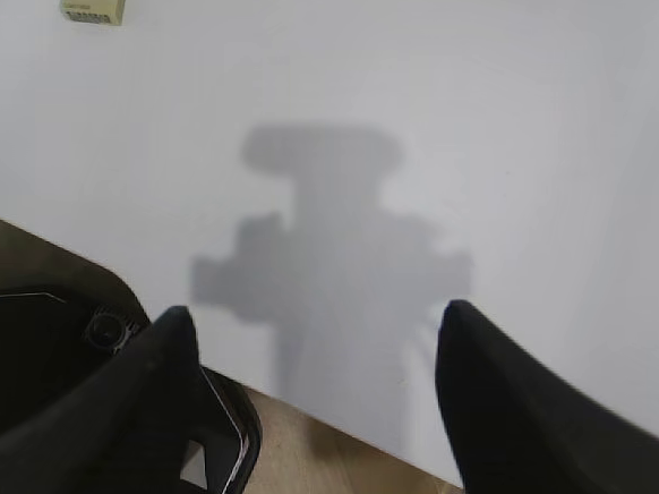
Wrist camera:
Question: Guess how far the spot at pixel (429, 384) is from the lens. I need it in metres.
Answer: 0.292 metres.

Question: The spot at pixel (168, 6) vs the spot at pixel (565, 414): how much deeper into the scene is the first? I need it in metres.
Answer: 0.242 metres.

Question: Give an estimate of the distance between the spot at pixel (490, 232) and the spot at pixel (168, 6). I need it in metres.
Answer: 0.226 metres.

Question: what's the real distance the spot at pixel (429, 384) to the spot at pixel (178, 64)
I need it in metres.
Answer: 0.225 metres.

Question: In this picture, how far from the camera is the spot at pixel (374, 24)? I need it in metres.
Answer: 0.325 metres.

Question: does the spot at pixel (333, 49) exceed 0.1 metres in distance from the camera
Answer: Yes.

